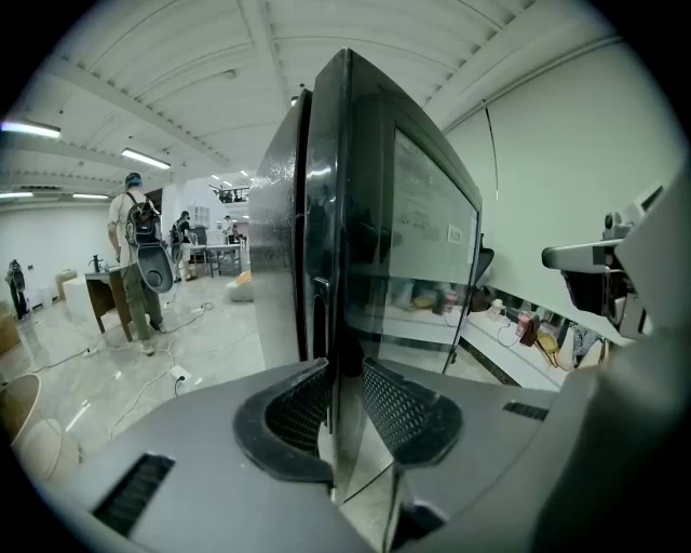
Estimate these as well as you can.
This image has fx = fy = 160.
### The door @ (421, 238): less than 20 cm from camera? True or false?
True

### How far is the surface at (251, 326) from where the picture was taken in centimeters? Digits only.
162

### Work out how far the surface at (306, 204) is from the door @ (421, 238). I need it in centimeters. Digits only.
9

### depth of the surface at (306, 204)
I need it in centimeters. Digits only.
10

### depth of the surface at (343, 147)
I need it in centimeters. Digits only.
7

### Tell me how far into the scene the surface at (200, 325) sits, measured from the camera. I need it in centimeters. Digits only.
148

